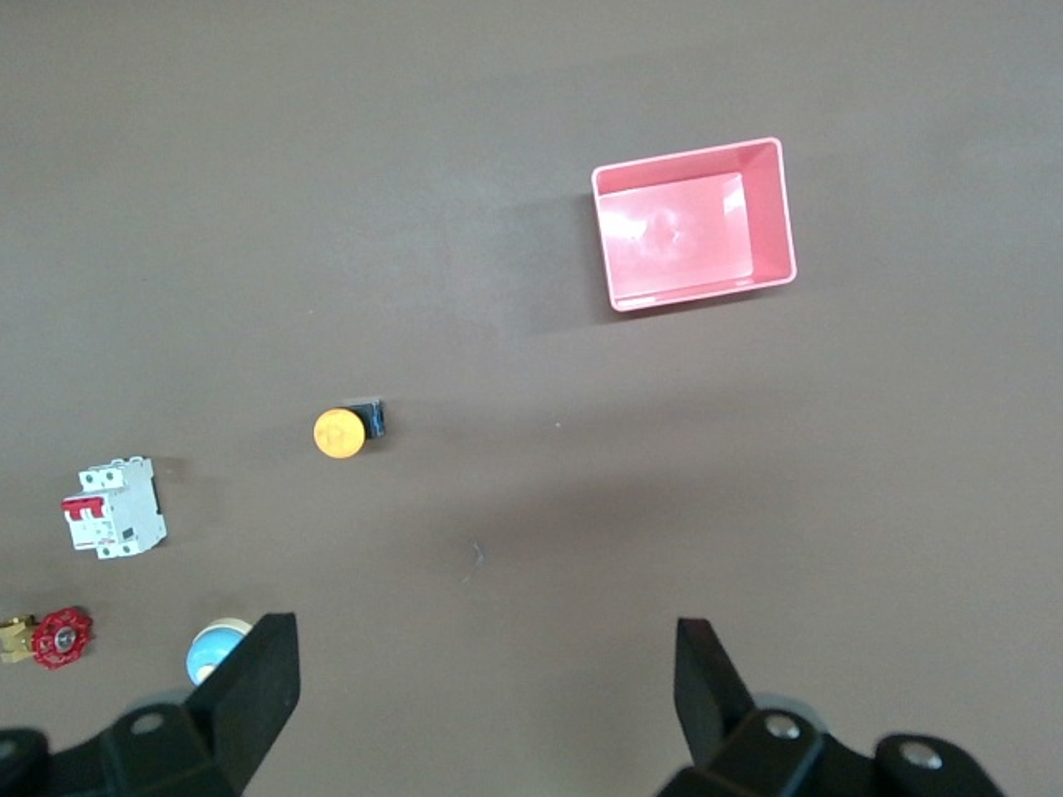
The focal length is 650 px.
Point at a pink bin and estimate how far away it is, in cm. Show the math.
Position in the image: (691, 223)
Endpoints: (602, 239), (787, 209)
Size in the image = √((787 - 602)² + (239 - 209)²) = 187 px
Actual size ≈ 14.9 cm
Depth = focal length × actual size / size in the image = 650 × 14.9 / 187 = 51.8 cm
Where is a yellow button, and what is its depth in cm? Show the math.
Position in the image: (338, 430)
Endpoints: (314, 433), (364, 433)
Size in the image = 364 - 314 = 50 px
Actual size ≈ 3.8 cm
Depth = focal length × actual size / size in the image = 650 × 3.8 / 50 = 49.4 cm
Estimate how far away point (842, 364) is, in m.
0.570
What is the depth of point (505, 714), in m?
0.614
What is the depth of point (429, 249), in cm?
55.3
